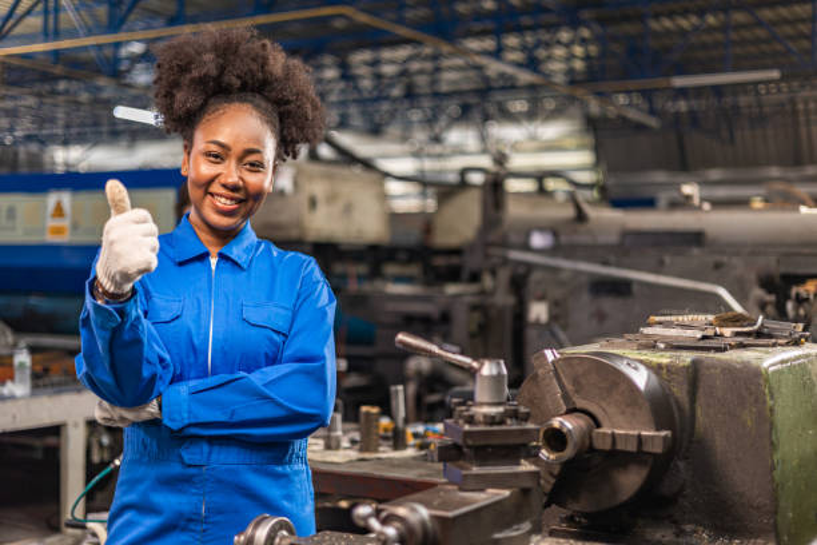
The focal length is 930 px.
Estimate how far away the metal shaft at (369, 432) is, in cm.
271.7
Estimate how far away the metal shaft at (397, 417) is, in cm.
274.8
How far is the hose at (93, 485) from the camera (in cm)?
243.6
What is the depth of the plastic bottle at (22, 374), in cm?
366.8
